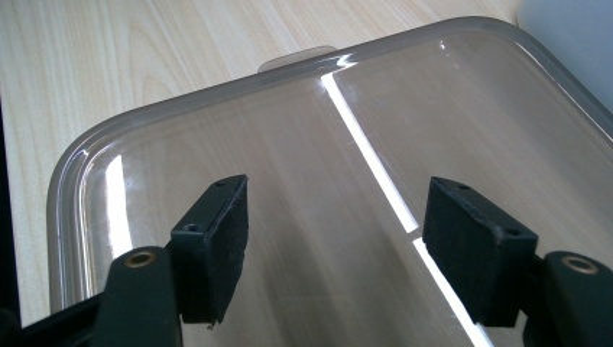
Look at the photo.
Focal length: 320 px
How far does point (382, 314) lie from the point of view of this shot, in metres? 0.113 m.
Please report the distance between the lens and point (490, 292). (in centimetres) I'd say 6.6 cm.
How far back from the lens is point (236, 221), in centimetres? Its depth is about 8.3 cm.
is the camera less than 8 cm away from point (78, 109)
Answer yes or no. No
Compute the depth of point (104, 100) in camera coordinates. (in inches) Looks like 6.3 in.
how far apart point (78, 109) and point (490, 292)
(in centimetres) They're about 18.8 cm apart.
